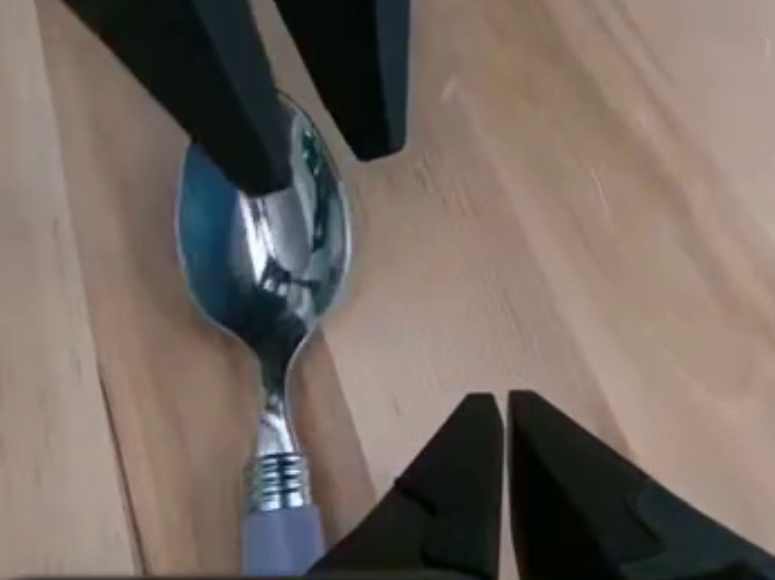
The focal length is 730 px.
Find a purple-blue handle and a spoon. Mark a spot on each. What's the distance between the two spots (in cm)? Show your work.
Purple-blue handle: at (281, 531), depth ≈ 12.0 cm
Spoon: at (276, 240), depth ≈ 13.5 cm
Gap across the image ≈ 5.0 cm
Depth gap = 13.5 − 12.0 = 1.5 cm
Total distance = √(gap across the image² + depth gap²) = √(5.0² + 1.5²) = 5.2 cm
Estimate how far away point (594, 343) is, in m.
0.14
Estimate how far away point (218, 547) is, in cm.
12.7
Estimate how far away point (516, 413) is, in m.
0.10
